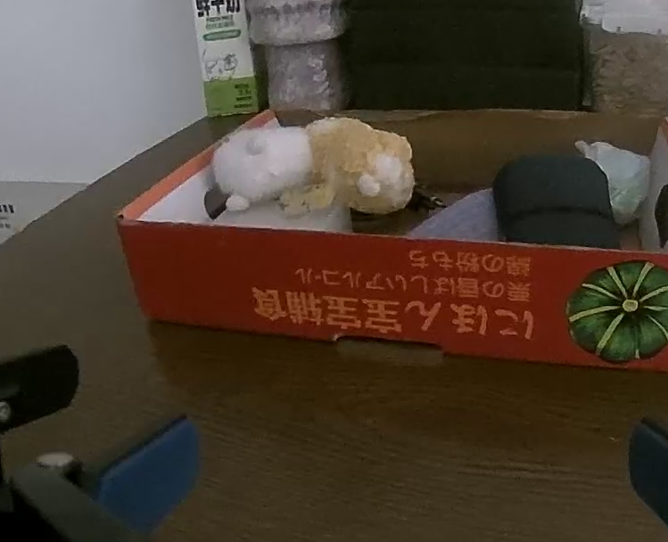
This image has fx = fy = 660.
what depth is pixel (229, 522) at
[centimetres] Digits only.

27.0

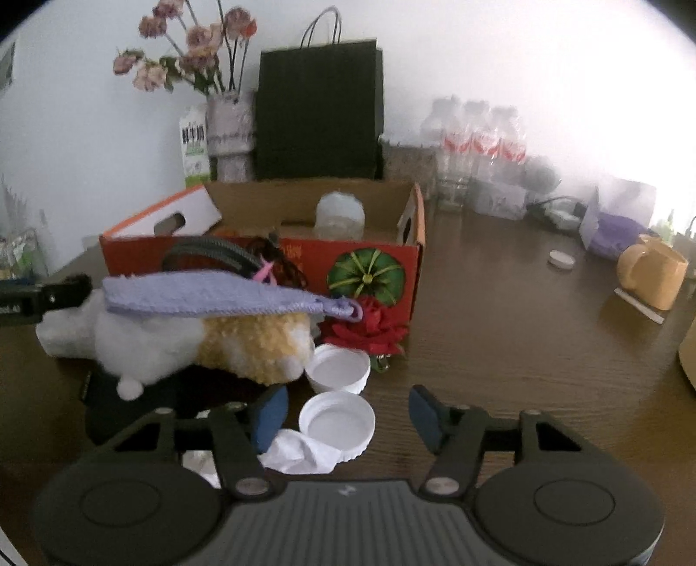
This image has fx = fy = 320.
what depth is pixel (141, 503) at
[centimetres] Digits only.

4.3

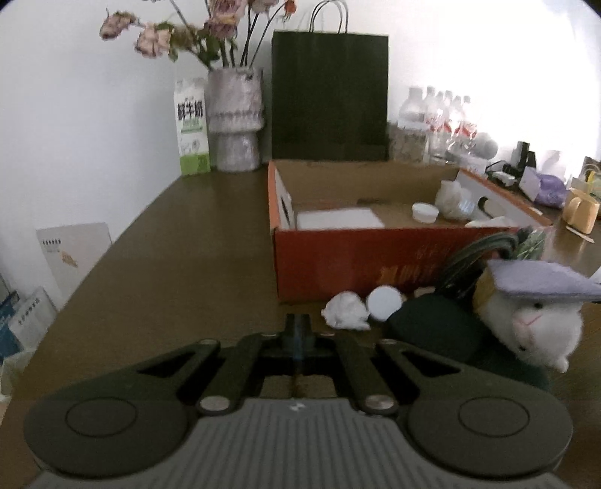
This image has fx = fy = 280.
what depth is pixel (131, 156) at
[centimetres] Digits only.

67.2

